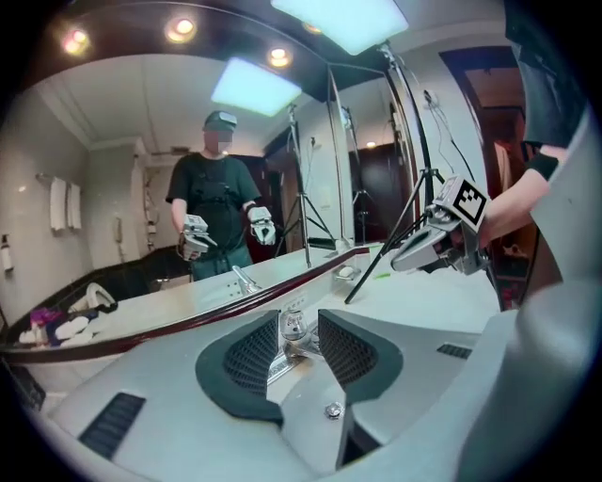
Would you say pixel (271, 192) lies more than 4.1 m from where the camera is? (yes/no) No
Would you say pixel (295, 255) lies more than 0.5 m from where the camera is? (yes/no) Yes
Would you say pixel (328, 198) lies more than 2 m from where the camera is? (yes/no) No
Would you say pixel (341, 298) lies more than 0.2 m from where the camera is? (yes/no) Yes
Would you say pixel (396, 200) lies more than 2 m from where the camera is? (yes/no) No
